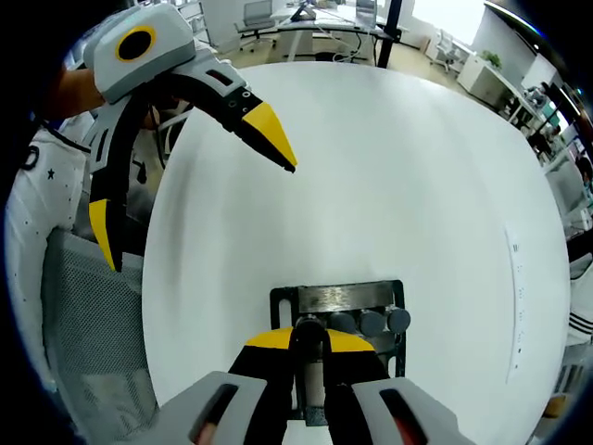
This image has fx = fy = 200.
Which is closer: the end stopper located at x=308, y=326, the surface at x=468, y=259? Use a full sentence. Of the two, the end stopper located at x=308, y=326 and the surface at x=468, y=259, the one nearest the camera is the end stopper located at x=308, y=326.
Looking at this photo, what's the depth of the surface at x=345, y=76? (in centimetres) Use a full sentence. In this image, the depth of the surface at x=345, y=76 is roughly 31.6 cm.
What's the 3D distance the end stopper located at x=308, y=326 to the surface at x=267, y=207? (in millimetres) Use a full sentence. The 3D distance between the end stopper located at x=308, y=326 and the surface at x=267, y=207 comes to 142 mm.
